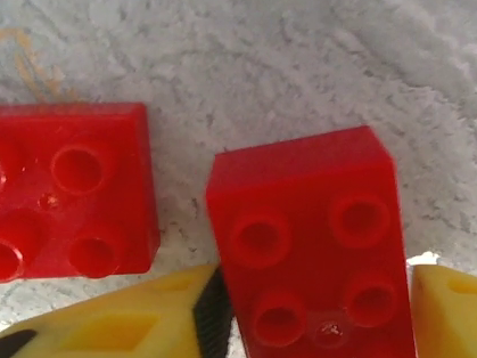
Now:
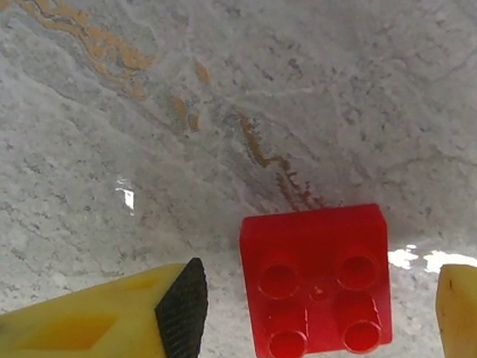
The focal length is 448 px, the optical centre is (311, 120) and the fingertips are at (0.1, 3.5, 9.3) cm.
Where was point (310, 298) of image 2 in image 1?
[37, 205]
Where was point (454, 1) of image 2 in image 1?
out of view
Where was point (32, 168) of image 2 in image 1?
out of view
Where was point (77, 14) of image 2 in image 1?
out of view
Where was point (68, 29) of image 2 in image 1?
out of view
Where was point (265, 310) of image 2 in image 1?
out of view
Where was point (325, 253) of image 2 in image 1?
[50, 149]
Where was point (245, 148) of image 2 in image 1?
out of view
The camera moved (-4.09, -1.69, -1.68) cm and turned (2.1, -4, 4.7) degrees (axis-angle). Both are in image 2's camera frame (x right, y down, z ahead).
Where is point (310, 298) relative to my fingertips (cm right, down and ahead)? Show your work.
Same point in image 1: (37, 205)
Lens distortion: small
With the camera's turn undone = (37, 205) rotated by (-2.1, 4, -4.7) degrees = (84, 239)
Disparity in x = 84 − 310 = -226 px
Pixels from centre = 84 − 311 = -227 px
Depth = (focal length × move right − pixels from centre × move ahead) / disparity = (448 × (-4.09) − (-227) × (-1.68)) / (-226) = (-1832.32 − 381.36) / (-226) = -2213.68 / (-226) = 9.8 cm
Right of the camera = (x − centre x) × depth / focal length = (310 − 311) × 9.8 / 448 = 0.0 cm
Down from the camera = (y − centre y) × depth / focal length = (298 − 120) × 9.8 / 448 = 3.9 cm
From the fingertips = (right, down, depth) − fingertips = (0.0, 3.9, 9.8) − (0.1, 3.5, 9.3) = (-0.1, 0.4, 0.5) cm
Would the fingertips close on that exact spot? yes
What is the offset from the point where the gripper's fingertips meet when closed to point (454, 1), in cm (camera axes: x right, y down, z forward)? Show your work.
Same point in image 1: out of view, so can't triangulate
Depth by eye ≈ 9.3 cm
Right of the camera = (x − centre x) × depth / focal length = (454 − 311) × 9.3 / 448 = 3.0 cm
Down from the camera = (y − centre y) × depth / focal length = (1 − 120) × 9.3 / 448 = -2.5 cm
From the fingertips = (right, down, depth) − fingertips = (3.0, -2.5, 9.3) − (0.1, 3.5, 9.3) = (2.9, -6.0, 0.0) cm
Would the fingertips close on that exact spot? no
